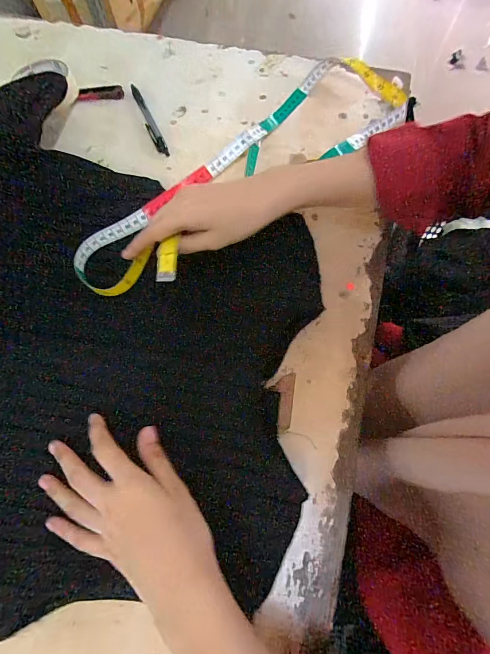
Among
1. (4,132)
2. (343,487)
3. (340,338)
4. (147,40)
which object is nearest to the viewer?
(343,487)

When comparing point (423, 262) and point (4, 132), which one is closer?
point (423, 262)

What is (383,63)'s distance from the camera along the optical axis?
216.6cm

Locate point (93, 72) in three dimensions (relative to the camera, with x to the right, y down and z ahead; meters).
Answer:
(-0.216, -0.363, 0.478)

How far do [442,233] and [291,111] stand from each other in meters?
0.273

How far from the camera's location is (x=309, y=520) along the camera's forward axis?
0.279m

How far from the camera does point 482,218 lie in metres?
0.309

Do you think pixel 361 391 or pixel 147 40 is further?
pixel 147 40

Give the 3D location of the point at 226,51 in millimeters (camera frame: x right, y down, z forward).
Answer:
(-27, -406, 494)

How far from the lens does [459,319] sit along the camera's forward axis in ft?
1.099

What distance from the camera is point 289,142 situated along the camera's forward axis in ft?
1.414

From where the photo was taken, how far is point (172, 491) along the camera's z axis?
0.841 feet

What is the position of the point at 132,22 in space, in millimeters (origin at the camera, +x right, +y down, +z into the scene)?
(-464, -1254, 1381)

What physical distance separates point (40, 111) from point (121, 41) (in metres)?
0.198

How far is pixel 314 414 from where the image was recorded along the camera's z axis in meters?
0.312

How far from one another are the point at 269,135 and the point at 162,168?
0.470 ft

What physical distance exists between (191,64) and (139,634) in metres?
0.653

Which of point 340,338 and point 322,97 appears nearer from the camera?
point 340,338

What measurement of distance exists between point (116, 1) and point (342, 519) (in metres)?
1.793

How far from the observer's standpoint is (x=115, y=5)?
1276 mm

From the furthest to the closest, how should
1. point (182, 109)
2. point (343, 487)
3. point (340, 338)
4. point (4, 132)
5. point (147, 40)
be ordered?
point (147, 40)
point (182, 109)
point (4, 132)
point (340, 338)
point (343, 487)

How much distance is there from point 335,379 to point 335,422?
40 millimetres

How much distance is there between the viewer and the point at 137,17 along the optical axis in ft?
4.494
